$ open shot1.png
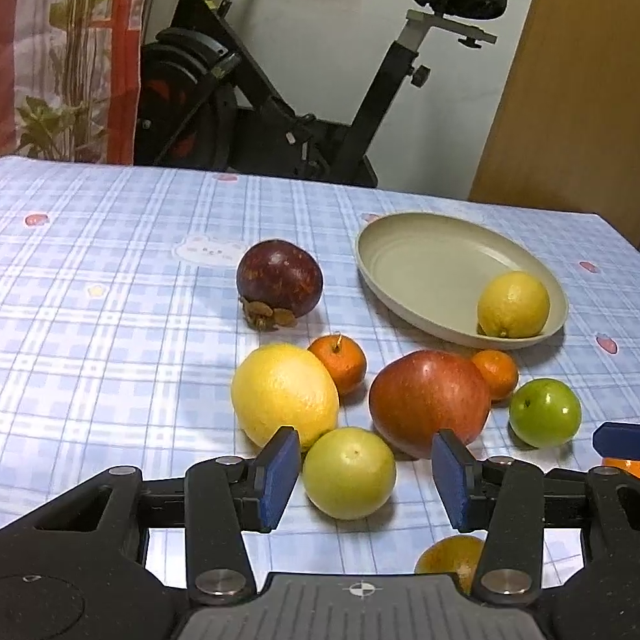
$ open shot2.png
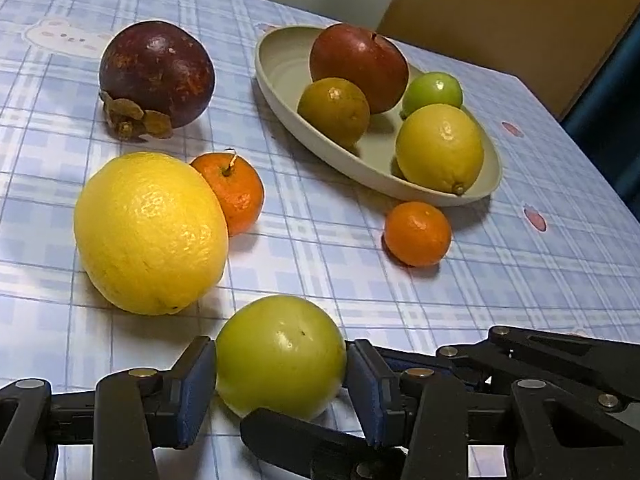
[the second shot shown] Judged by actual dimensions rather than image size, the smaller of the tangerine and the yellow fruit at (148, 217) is the tangerine.
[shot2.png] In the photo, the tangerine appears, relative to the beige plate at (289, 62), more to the right.
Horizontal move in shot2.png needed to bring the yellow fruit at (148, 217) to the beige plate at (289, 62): right.
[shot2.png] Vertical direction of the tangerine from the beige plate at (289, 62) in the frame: down
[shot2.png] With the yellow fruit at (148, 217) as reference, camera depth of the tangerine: farther.
